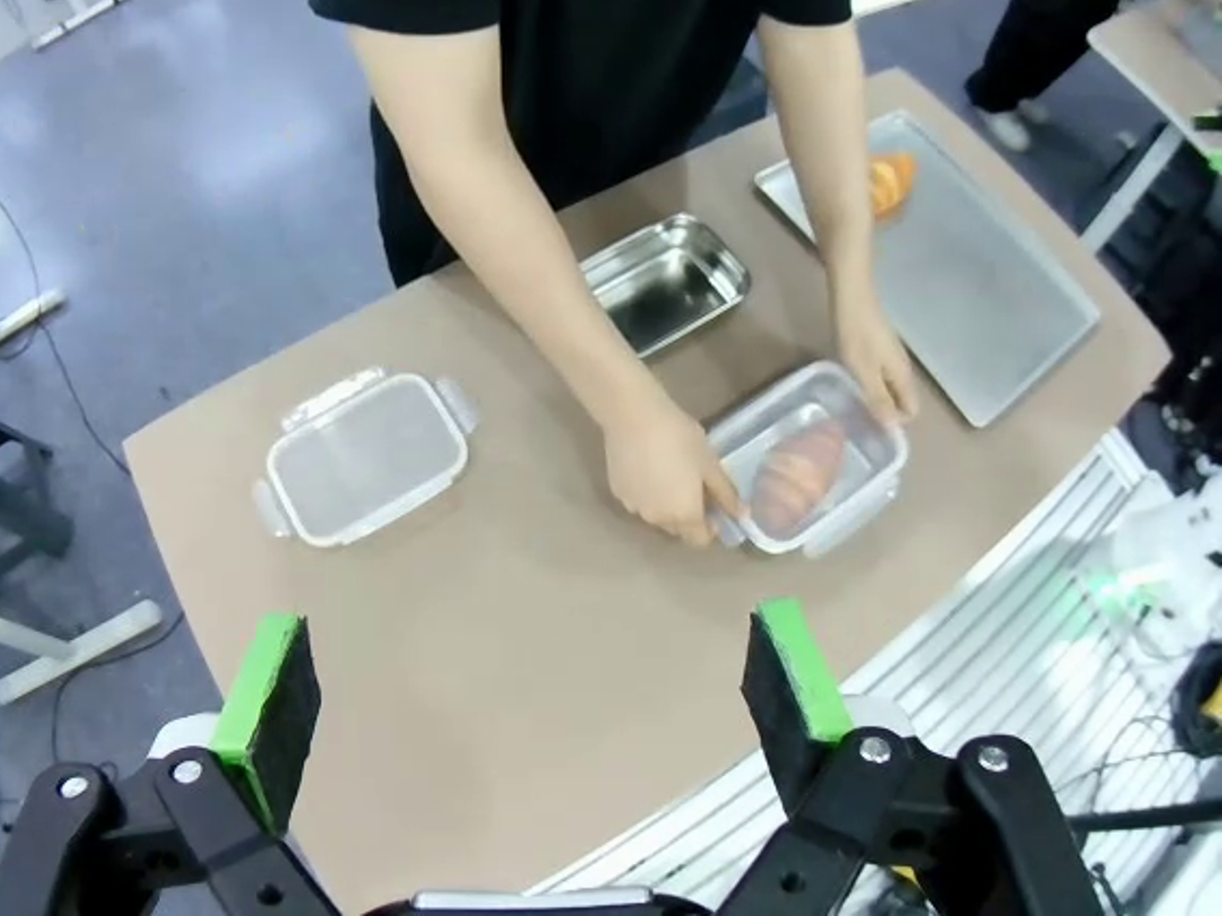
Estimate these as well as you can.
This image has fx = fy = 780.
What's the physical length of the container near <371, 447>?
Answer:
23.4 centimetres
